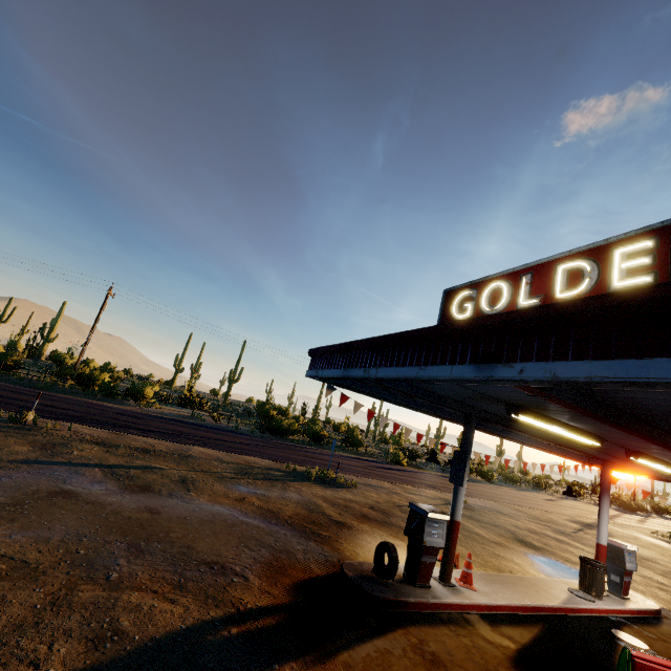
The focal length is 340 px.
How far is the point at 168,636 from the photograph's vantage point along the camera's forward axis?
4215mm

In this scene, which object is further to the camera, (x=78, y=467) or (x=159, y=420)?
(x=159, y=420)

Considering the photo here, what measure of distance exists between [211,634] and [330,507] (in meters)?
7.71

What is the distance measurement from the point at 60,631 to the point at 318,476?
506 inches

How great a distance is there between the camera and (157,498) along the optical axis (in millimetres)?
8609

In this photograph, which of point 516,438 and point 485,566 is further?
point 516,438

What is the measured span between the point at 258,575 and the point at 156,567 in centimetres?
180

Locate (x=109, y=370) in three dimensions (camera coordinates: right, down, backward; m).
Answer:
(-24.43, 3.80, -36.28)

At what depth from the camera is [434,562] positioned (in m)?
7.35

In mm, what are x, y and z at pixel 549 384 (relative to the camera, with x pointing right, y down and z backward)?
(2187, 497, -3422)

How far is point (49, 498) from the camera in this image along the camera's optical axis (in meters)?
7.07

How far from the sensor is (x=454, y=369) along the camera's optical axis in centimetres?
447

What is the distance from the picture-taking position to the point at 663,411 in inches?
174

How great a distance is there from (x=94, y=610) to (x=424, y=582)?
606cm

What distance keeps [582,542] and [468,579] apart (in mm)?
14736

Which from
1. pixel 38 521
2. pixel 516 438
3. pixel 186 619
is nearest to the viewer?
pixel 186 619

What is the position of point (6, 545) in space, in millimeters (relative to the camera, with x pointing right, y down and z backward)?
(-5067, 3241, -5172)

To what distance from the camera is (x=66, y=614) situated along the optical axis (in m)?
4.15

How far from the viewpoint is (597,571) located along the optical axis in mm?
9656

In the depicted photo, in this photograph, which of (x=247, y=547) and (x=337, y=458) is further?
(x=337, y=458)

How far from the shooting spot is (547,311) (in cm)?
347

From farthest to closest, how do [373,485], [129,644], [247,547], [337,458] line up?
[337,458], [373,485], [247,547], [129,644]

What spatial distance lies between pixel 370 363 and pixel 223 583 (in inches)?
180
